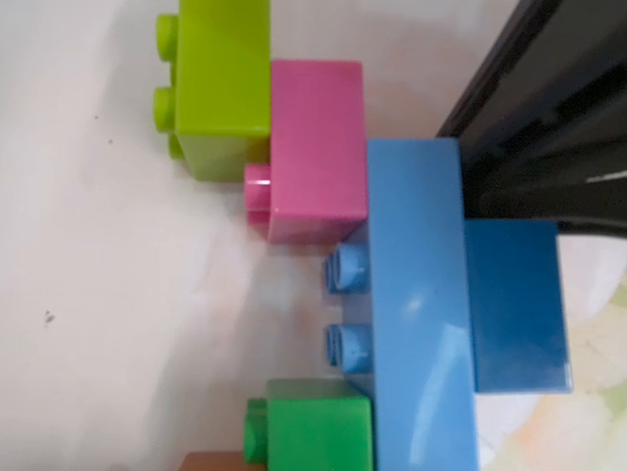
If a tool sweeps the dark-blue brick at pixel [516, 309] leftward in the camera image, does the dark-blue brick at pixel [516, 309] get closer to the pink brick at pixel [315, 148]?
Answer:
yes
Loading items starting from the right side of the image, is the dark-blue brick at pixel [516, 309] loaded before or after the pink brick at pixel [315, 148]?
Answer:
before
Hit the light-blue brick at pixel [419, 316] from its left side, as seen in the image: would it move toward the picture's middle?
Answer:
no
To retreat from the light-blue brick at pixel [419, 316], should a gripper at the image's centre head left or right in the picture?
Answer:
left
